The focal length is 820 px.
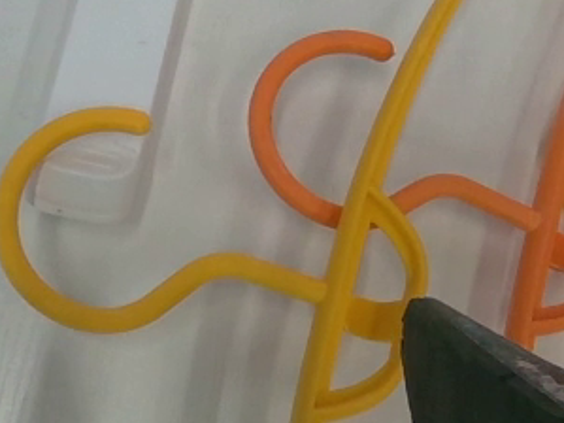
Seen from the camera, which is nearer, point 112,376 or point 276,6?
point 112,376

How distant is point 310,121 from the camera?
260mm

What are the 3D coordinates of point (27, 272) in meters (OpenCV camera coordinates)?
(-0.066, 0.016, 0.204)

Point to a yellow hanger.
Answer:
(91,318)

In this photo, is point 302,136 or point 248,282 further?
point 302,136

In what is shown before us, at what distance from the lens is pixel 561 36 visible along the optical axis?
0.282 m

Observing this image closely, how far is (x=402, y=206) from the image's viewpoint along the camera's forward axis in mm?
240

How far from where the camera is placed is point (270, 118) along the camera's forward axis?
0.233 meters

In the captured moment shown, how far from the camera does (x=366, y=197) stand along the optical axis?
0.227 meters

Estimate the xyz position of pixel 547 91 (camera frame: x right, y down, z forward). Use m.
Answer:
(0.084, -0.038, 0.275)

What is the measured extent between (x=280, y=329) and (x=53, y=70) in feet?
0.348

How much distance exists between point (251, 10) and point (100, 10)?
0.053 meters

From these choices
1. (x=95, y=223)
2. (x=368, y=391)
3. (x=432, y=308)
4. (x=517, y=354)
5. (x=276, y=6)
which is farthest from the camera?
(x=276, y=6)

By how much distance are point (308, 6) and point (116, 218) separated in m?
0.100

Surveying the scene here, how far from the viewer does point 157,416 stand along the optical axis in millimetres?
227

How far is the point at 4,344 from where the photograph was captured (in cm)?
22.5

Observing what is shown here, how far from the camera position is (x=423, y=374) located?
14.2 centimetres
